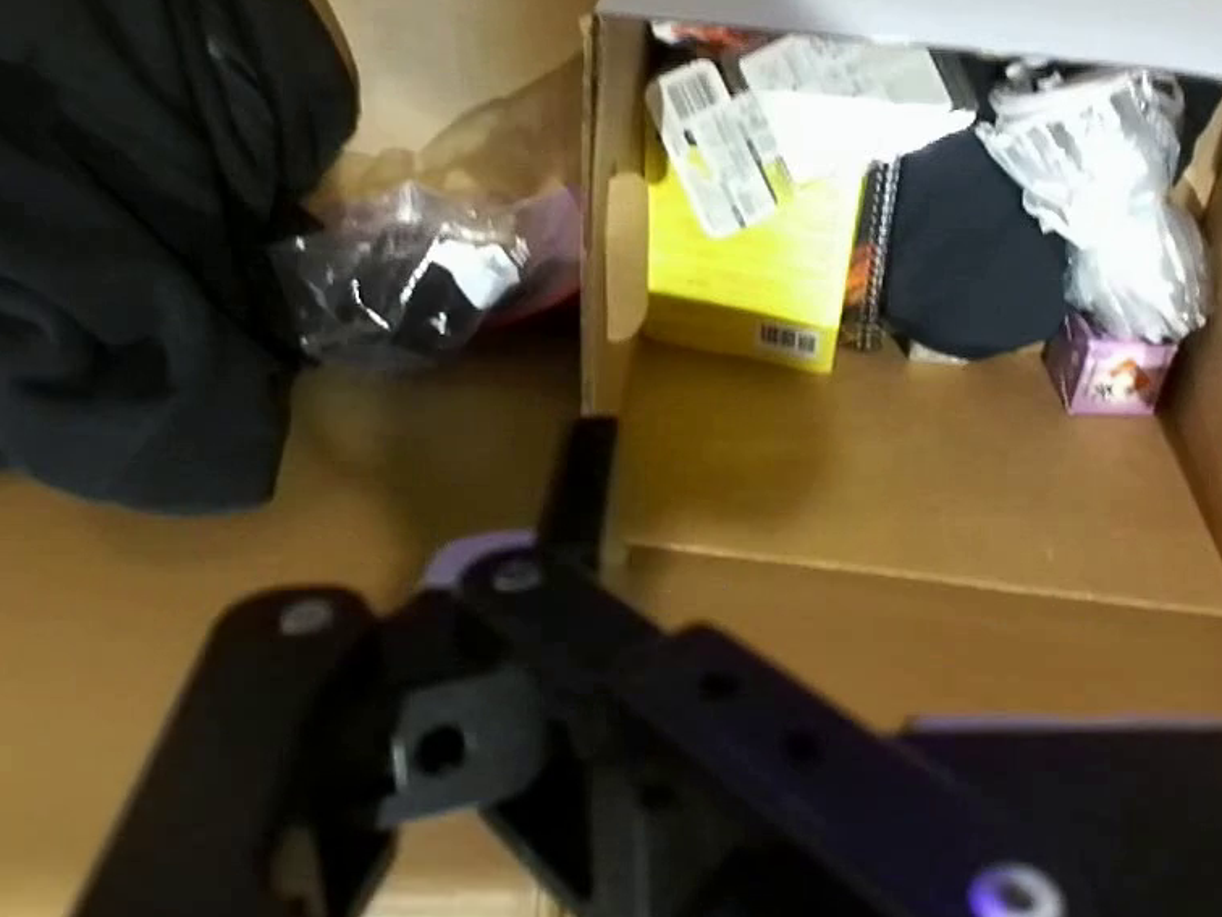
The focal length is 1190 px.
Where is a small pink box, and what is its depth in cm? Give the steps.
Pixel: (1114, 379)
Edges: (1042, 356), (1162, 391)
Span in the image = sqrt((1162 - 1042)**2 + (391 - 356)**2) = 125 px
True span ~ 8.5 cm
Depth = focal length * true span / span in the image = 1190 * 8.5 / 125 = 80.9 cm
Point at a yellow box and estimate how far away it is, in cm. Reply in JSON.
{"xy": [750, 264], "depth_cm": 79.2}
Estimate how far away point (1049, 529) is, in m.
0.722
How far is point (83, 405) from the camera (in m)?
0.612
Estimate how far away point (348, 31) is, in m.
0.780
